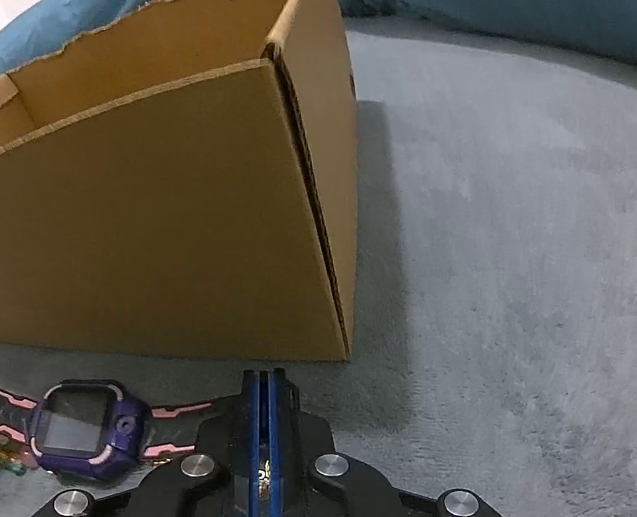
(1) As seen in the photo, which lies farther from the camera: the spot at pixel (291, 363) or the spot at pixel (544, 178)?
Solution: The spot at pixel (544, 178)
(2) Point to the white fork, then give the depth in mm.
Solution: This image doesn't seem to have a white fork in it.
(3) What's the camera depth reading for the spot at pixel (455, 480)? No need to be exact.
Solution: 110 millimeters
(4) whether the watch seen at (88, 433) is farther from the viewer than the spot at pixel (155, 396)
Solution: Nope
